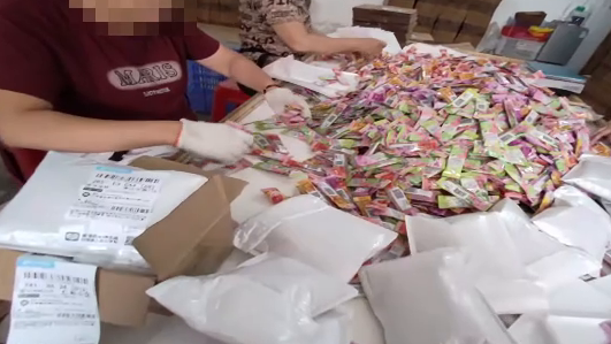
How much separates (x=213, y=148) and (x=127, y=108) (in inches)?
11.44

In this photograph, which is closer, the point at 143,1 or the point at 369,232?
the point at 369,232

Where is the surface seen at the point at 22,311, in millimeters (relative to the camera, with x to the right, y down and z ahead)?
(-276, 185, 381)

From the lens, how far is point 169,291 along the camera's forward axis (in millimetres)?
352

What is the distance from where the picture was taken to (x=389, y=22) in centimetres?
193.9

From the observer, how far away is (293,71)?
121.0 cm

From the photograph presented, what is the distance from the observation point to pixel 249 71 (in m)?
0.95

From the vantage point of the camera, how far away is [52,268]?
37.3 centimetres

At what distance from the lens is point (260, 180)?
0.73m

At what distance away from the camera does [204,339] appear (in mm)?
363

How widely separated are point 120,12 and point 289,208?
490 millimetres

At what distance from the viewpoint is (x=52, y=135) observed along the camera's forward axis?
632 mm

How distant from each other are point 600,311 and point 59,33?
1.04 m

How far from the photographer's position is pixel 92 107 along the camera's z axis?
2.571 ft

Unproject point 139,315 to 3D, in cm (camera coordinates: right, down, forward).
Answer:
(-16.4, 19.3, 37.3)

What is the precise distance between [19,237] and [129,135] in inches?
12.70

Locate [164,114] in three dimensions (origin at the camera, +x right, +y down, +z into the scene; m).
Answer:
(-0.317, -0.174, 0.886)

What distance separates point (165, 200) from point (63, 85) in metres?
0.48

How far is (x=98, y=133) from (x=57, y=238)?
0.33 meters
